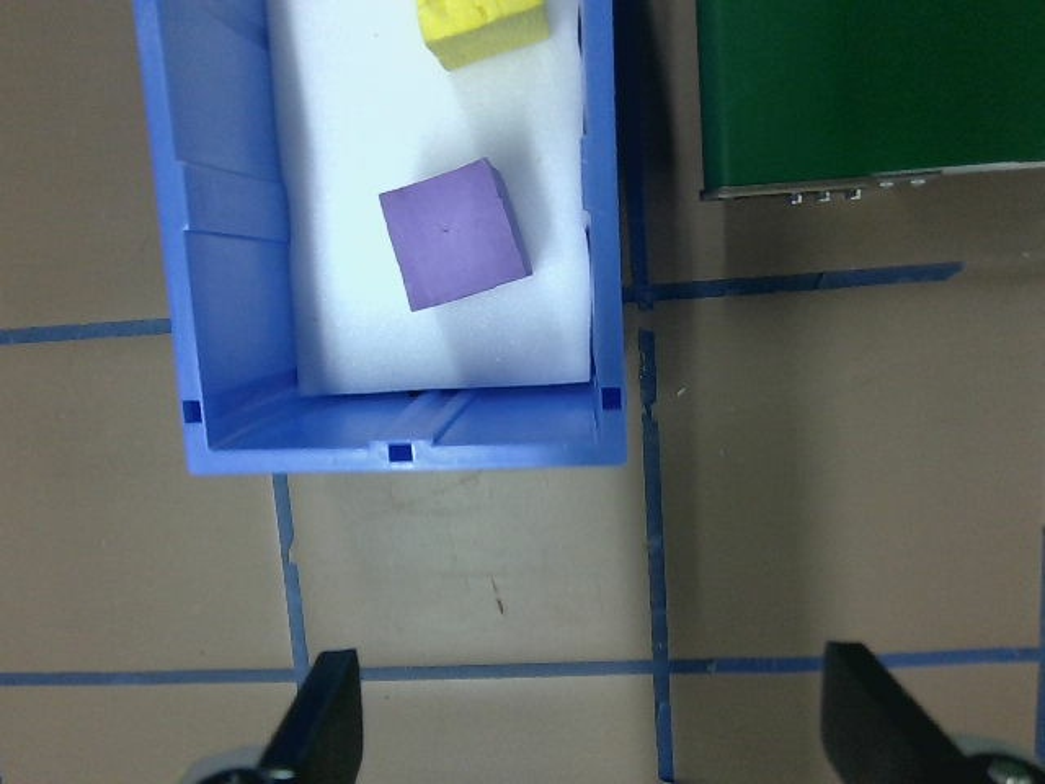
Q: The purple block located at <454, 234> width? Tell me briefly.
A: About 6.1 cm.
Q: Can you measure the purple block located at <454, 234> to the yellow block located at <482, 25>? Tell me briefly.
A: Approximately 9.7 cm.
